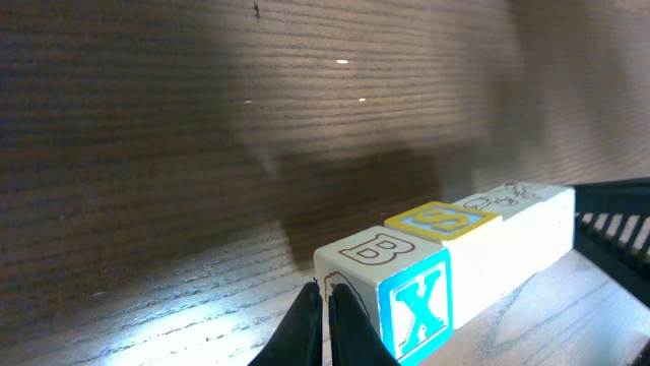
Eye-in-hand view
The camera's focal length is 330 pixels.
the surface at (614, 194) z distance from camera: 14 cm
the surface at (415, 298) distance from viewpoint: 9 cm
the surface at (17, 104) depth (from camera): 8 cm
